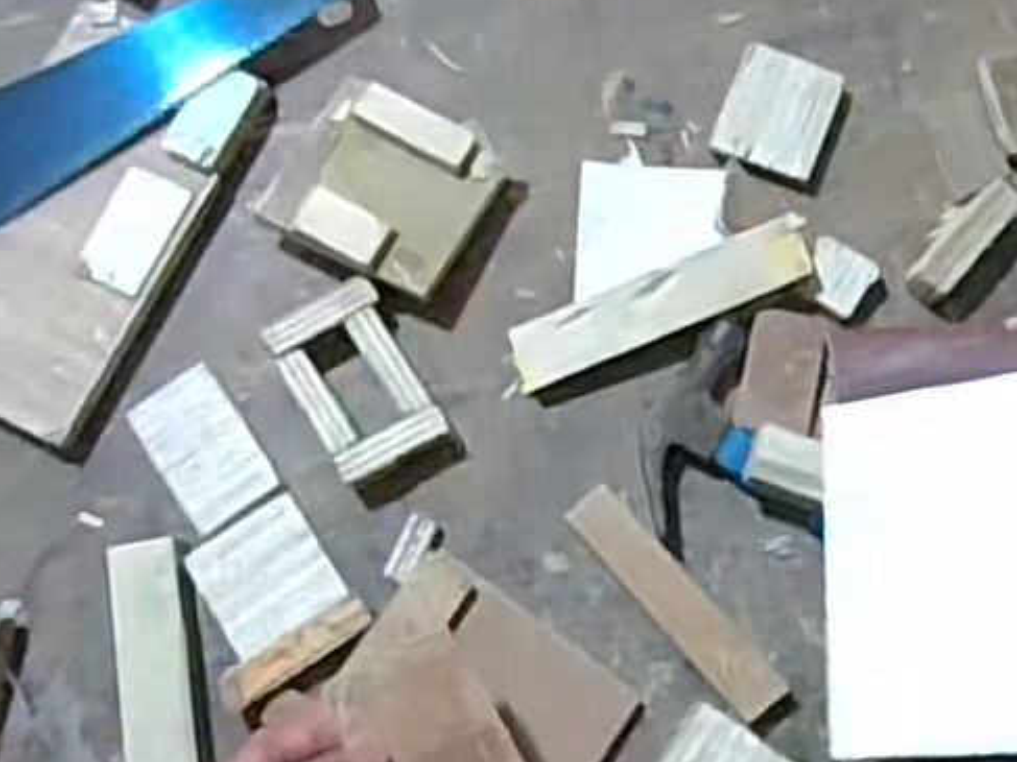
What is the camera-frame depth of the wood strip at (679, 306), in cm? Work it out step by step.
Edges: (513, 365), (811, 243)
Actual size across the view ≈ 16.3 cm
Size in the image = √((811 - 513)² + (365 - 243)²) = 322 px
Focal length ≈ 1330 px
Depth = focal length · actual size / size in the image = 1330 · 16.3 / 322 = 67.3 cm
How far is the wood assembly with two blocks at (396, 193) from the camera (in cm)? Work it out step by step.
Edges: (290, 144), (469, 246)
Actual size across the view ≈ 10.8 cm
Size in the image = √((469 - 290)² + (246 - 144)²) = 206 px
Depth = focal length · actual size / size in the image = 1330 · 10.8 / 206 = 69.7 cm
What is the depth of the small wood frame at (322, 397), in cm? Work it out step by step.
Edges: (308, 303), (400, 469)
Actual size across the view ≈ 9.6 cm
Size in the image = √((400 - 308)² + (469 - 303)²) = 190 px
Depth = focal length · actual size / size in the image = 1330 · 9.6 / 190 = 67.2 cm
